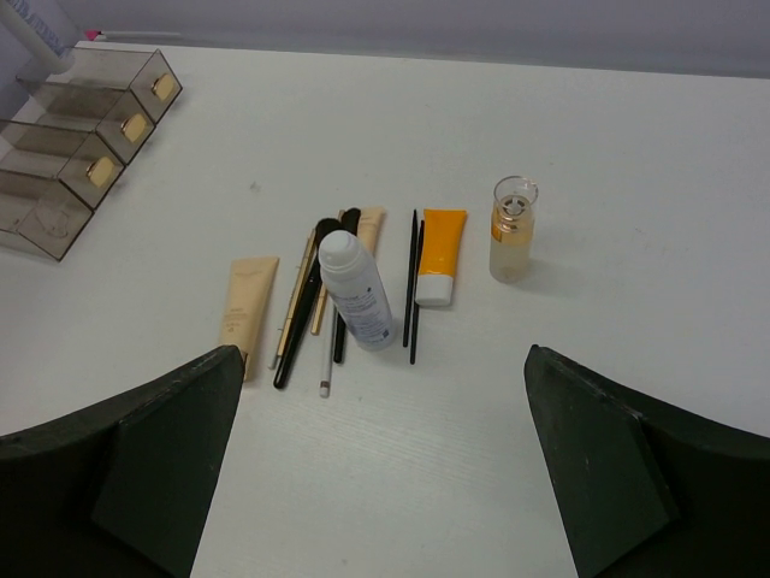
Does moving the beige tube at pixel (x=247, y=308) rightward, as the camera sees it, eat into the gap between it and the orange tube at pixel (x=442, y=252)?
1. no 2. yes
2

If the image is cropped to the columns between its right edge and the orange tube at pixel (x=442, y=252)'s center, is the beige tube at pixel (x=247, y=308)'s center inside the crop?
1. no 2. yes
1

